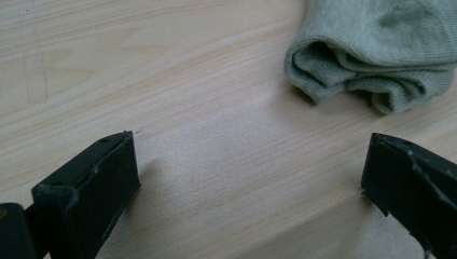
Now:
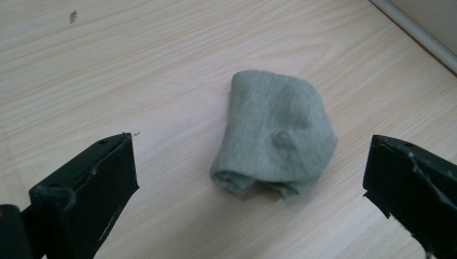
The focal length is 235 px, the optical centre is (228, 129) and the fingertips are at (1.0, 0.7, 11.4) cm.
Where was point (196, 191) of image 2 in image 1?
[258, 95]
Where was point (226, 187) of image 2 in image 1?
[305, 85]
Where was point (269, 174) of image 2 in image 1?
[382, 54]
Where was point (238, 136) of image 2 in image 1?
[334, 4]
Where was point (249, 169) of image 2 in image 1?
[353, 42]
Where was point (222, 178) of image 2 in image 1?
[301, 70]
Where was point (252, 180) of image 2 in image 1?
[349, 73]
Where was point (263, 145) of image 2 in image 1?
[366, 27]
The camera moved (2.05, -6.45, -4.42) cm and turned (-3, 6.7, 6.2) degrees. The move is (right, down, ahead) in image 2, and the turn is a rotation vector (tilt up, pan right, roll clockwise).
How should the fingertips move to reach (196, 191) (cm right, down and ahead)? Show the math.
In image 1: (258, 95)
Lens distortion: small
Without the rotation = (258, 95) rotated by (3, -6.7, -6.2) degrees = (226, 81)
Shift in y = 81 - 191 = -110 px
Pixels from centre = 81 - 129 = -48 px
Depth = (focal length × move down - pixels from centre × move ahead) / shift = (235 × (-6.45) - (-48) × (-4.42)) / (-110) = (-1515.75 - 212.16) / (-110) = -1727.91 / (-110) = 15.7 cm
Right of the camera = (x - centre x) × depth / focal length = (196 - 228) × 15.7 / 235 = -2.1 cm
Down from the camera = (y - centre y) × depth / focal length = (191 - 129) × 15.7 / 235 = 4.1 cm
Offset = (right, down, depth) - fingertips = (-2.1, 4.1, 15.7) - (1.0, 0.7, 11.4) = (-3.1, 3.4, 4.3) cm
Between the fingers? no
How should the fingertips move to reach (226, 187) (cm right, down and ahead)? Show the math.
In image 1: (305, 85)
Lens distortion: small
Without the rotation = (305, 85) rotated by (3, -6.7, -6.2) degrees = (271, 67)
Shift in y = 67 - 187 = -120 px
Pixels from centre = 67 - 129 = -62 px
Depth = (focal length × move down - pixels from centre × move ahead) / shift = (235 × (-6.45) - (-62) × (-4.42)) / (-120) = (-1515.75 - 274.04) / (-120) = -1789.79 / (-120) = 14.9 cm
Right of the camera = (x - centre x) × depth / focal length = (226 - 228) × 14.9 / 235 = -0.1 cm
Down from the camera = (y - centre y) × depth / focal length = (187 - 129) × 14.9 / 235 = 3.7 cm
Offset = (right, down, depth) - fingertips = (-0.1, 3.7, 14.9) - (1.0, 0.7, 11.4) = (-1.1, 3.0, 3.5) cm
Between the fingers? no
